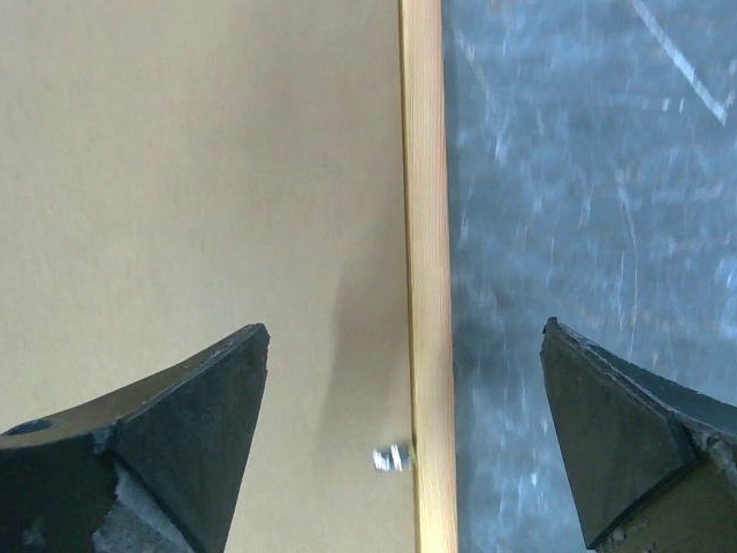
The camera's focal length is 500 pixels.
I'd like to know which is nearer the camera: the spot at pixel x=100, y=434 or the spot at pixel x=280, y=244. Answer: The spot at pixel x=100, y=434, by the look of it.
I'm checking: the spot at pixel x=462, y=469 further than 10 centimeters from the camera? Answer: yes
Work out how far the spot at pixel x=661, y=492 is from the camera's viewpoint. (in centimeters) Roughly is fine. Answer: Its depth is about 8 centimeters.
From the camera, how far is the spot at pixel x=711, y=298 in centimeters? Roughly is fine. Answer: It's about 21 centimeters away.
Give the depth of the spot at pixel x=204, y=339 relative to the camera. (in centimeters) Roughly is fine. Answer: I'd say 22 centimeters.
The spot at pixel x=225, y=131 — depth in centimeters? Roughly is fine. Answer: 22 centimeters or so.
